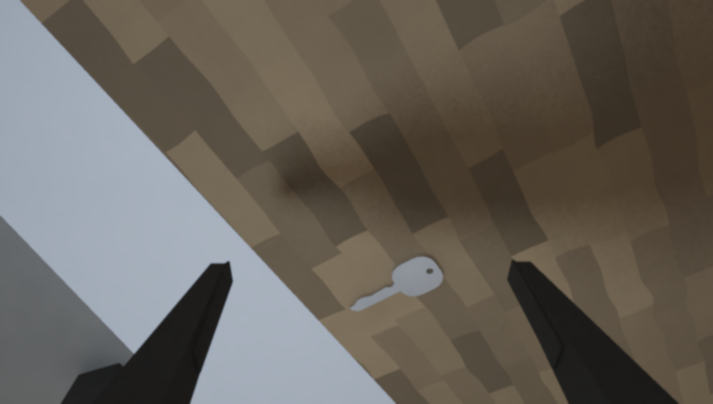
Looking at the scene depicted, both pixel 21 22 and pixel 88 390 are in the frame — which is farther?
pixel 88 390

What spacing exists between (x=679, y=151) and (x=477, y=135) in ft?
0.32

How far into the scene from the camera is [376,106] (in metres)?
0.18

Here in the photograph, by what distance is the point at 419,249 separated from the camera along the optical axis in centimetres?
22.4

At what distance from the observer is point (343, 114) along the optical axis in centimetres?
18.4

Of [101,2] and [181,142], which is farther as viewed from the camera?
[181,142]

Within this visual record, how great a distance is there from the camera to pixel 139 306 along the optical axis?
241 millimetres

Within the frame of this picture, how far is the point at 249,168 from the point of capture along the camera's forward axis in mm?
197

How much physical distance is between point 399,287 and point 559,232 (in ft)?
0.29

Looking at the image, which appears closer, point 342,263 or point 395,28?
point 395,28

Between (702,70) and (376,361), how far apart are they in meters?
0.23

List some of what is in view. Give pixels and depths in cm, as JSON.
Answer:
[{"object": "key", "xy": [406, 280], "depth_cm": 23.1}]

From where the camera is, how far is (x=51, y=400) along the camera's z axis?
164.8 cm

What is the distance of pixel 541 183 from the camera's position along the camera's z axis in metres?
0.20

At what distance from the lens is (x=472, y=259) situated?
0.23 meters

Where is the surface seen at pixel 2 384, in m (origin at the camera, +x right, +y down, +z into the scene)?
(-1.346, 0.693, 1.590)

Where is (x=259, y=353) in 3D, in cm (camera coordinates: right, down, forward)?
(-6.1, 9.5, 26.4)

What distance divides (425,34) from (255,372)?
22.8cm
